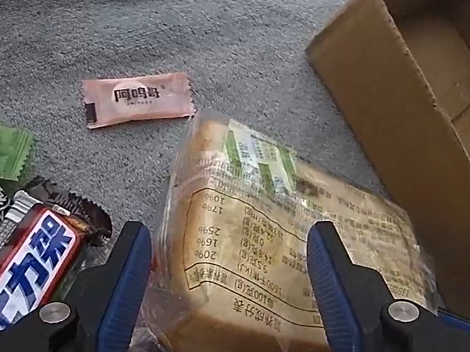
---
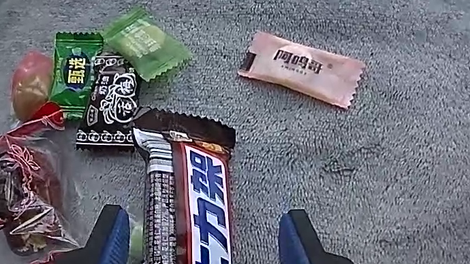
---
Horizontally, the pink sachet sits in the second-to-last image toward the left.
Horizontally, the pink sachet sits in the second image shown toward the right.
